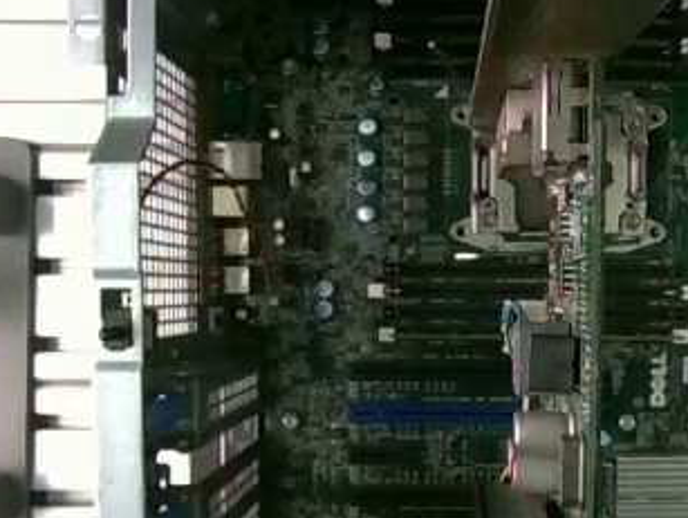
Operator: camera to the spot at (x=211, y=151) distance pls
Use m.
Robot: 0.413 m.
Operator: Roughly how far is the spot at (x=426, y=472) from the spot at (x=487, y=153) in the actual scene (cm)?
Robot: 15.6 cm.
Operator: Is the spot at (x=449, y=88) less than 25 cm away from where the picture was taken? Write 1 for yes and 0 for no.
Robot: 0
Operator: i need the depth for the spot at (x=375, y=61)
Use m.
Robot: 0.433 m.
